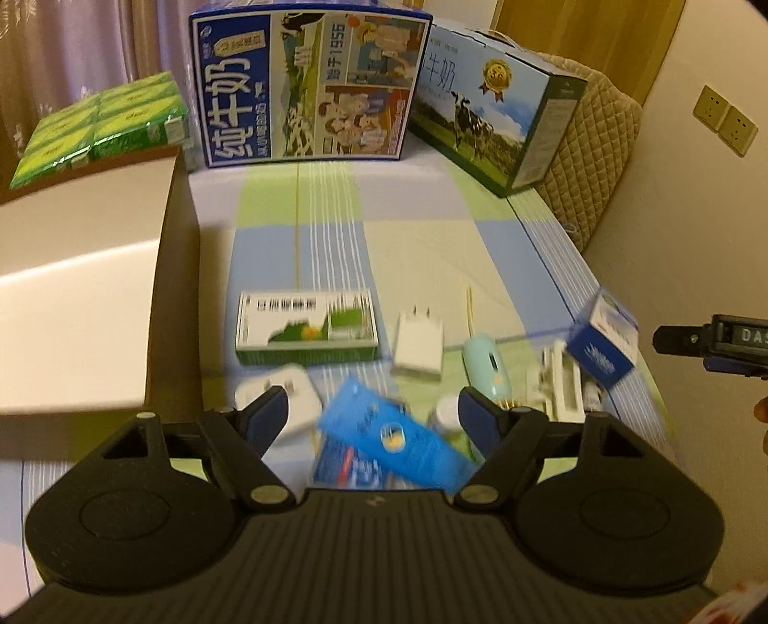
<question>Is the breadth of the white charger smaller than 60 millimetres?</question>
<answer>yes</answer>
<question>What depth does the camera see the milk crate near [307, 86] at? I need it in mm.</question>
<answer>374 millimetres</answer>
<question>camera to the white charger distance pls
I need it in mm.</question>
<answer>295 millimetres</answer>
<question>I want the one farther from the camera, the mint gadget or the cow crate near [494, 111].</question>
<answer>the cow crate</answer>
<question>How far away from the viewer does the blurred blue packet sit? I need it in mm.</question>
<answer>232 millimetres</answer>
